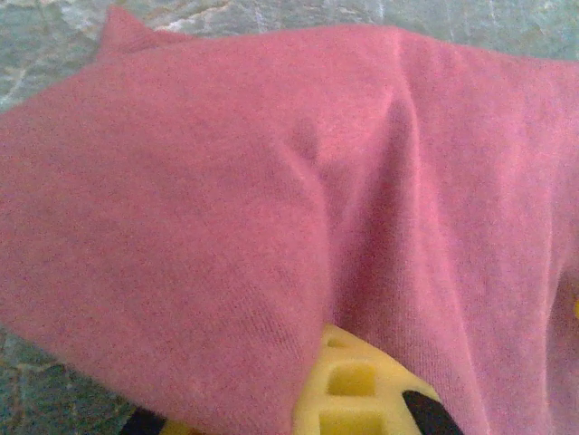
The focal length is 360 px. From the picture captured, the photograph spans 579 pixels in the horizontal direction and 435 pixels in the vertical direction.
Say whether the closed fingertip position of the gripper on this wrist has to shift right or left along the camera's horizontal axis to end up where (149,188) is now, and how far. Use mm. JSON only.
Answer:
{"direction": "left", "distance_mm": 29}

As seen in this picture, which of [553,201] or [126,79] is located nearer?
[126,79]

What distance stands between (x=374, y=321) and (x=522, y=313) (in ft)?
0.248

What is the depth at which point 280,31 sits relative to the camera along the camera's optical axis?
3.61 inches

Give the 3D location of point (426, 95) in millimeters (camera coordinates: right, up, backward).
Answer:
(45, 39, -113)

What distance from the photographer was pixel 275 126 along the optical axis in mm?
85

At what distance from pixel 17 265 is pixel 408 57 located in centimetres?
11.4

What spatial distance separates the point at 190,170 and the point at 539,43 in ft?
0.540

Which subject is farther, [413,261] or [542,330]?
[542,330]

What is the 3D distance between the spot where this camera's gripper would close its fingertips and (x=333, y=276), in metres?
0.023

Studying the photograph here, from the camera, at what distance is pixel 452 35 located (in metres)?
0.126

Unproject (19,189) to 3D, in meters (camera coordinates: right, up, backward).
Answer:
(-0.050, 0.005, -0.066)

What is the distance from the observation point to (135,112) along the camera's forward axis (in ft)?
0.241

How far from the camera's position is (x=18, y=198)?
66mm

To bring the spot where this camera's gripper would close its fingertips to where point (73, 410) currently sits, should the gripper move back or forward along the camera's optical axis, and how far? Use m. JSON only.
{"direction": "back", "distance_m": 0.017}

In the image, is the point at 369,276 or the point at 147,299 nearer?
the point at 147,299

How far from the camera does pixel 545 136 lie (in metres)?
0.140

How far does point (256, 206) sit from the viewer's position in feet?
0.265

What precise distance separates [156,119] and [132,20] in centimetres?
2.3

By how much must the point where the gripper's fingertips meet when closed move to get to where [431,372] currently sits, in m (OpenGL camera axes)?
(0.039, -0.008, -0.004)

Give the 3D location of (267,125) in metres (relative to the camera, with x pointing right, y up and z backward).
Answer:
(-0.004, 0.022, -0.085)

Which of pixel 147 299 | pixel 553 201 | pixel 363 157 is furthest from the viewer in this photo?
pixel 553 201

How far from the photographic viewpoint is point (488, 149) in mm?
126

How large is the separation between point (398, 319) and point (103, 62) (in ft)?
0.306

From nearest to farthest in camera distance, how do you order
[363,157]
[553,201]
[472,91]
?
[363,157] → [472,91] → [553,201]

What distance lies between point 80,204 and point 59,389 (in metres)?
0.040

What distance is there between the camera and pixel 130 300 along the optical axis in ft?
0.218
